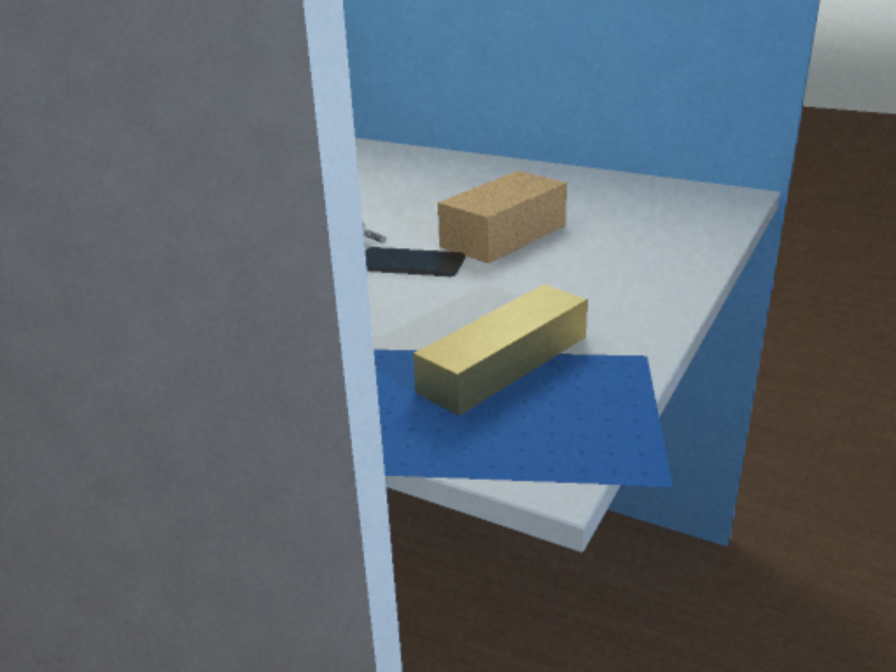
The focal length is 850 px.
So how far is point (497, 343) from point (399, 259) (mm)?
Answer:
350
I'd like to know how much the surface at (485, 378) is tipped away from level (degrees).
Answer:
90
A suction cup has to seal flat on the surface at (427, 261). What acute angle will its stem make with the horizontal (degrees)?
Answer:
89
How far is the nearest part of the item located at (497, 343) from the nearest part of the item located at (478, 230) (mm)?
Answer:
186
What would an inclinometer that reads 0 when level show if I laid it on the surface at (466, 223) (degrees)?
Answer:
90
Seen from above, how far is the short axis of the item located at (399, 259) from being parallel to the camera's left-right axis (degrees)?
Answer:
76
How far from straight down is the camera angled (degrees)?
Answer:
61
